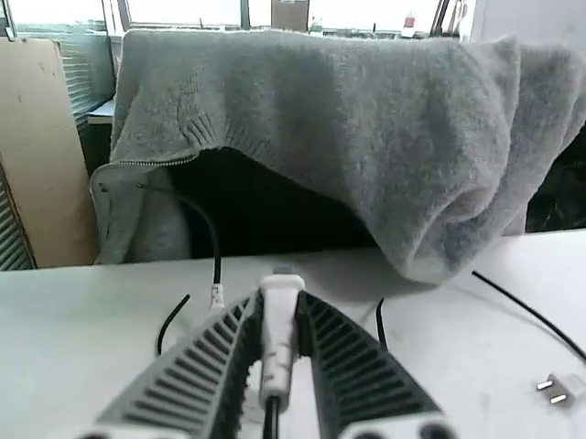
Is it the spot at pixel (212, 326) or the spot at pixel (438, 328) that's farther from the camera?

the spot at pixel (438, 328)

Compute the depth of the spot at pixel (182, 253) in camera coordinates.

approximately 491 mm

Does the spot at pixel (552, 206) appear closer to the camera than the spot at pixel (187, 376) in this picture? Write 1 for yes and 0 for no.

0

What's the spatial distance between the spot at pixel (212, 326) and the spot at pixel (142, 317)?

approximately 265 mm

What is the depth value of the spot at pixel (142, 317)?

approximately 347 mm

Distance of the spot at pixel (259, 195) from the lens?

approximately 477 mm

